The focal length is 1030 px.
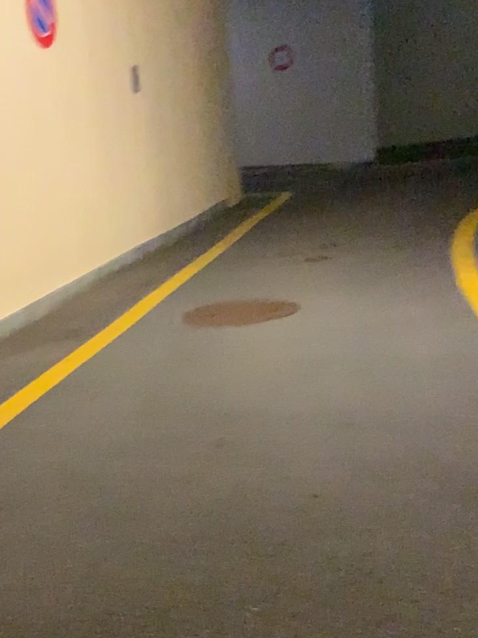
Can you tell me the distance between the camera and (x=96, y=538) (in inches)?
133

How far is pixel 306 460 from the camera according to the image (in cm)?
388

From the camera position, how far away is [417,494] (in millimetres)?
3486

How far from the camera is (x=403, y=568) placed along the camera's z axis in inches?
118

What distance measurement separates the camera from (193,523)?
3.42 meters

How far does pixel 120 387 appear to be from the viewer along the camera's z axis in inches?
195

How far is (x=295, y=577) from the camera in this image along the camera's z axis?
2991mm

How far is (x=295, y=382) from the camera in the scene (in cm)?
482
